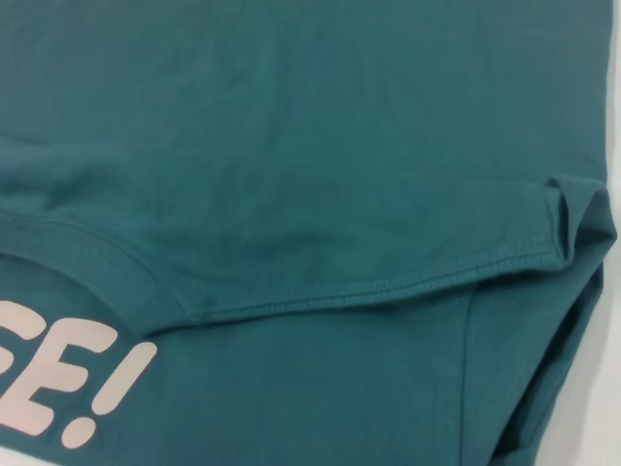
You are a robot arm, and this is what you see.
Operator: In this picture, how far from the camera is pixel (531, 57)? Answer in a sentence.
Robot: Relative to the camera, pixel (531, 57) sits at a depth of 316 mm.
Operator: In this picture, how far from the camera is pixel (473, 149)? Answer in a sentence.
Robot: Relative to the camera, pixel (473, 149) sits at a depth of 288 mm.
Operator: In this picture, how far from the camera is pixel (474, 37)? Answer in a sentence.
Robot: Relative to the camera, pixel (474, 37) sits at a depth of 329 mm.
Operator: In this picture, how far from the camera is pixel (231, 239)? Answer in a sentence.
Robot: Relative to the camera, pixel (231, 239) sits at a depth of 269 mm.
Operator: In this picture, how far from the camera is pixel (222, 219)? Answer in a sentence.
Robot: Relative to the camera, pixel (222, 219) sits at a depth of 274 mm.
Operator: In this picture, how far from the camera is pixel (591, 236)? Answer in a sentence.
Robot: Relative to the camera, pixel (591, 236) sits at a depth of 246 mm.
